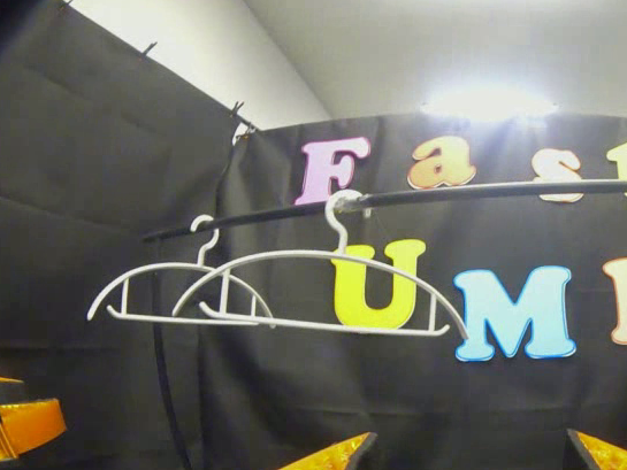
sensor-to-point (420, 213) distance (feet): 4.0
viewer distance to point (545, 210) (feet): 3.4
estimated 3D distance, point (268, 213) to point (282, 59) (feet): 10.5
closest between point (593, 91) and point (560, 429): point (560, 429)
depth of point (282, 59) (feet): 10.5
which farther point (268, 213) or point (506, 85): point (506, 85)
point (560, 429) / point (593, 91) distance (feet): 10.4
